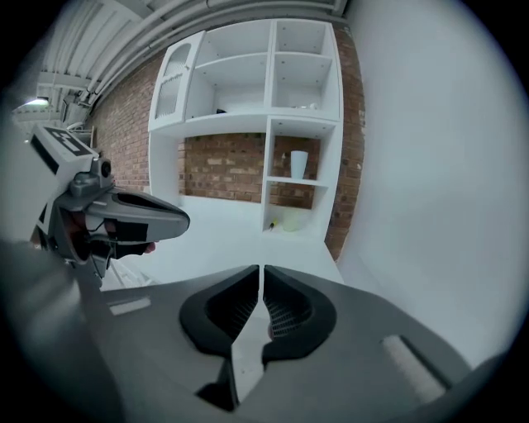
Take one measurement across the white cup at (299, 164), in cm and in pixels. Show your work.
Actual span ≈ 12.8 cm
Edge pixels: (299, 150), (299, 178)
Apparent span = 178 − 150 = 28 px
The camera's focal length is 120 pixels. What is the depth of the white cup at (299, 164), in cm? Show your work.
Depth = focal length × actual span ÷ apparent span = 120 × 12.8 ÷ 28 = 54.9 cm
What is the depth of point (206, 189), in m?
0.898
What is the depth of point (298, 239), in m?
0.534
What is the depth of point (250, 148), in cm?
77.5
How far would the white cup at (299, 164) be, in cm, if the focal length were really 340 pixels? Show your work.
Depth = focal length × actual span ÷ apparent span = 340 × 12.8 ÷ 28 = 155.4 cm
